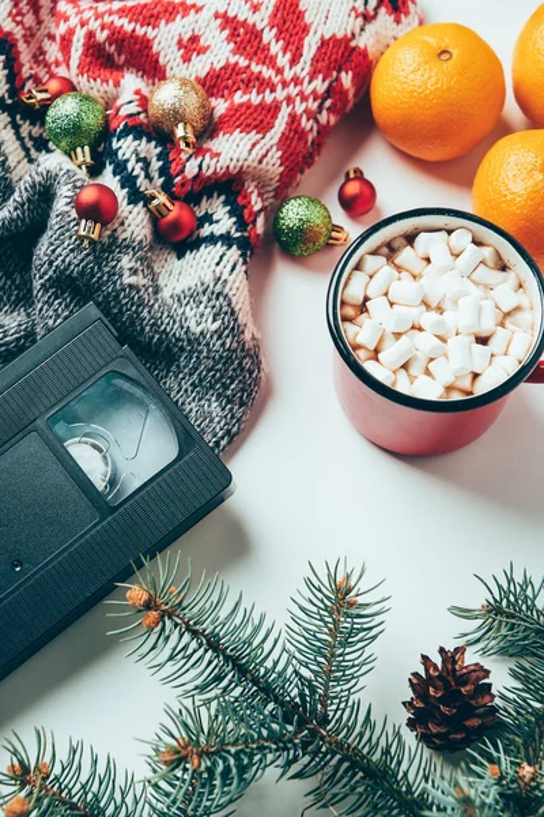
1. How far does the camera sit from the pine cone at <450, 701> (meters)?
0.555 m
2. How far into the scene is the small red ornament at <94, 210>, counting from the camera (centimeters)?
59.7 cm
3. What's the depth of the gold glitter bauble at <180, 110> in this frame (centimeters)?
61.2 cm
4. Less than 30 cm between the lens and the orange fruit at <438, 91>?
no
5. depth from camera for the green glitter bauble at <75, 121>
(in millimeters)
616 mm
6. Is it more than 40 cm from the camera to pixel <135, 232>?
yes
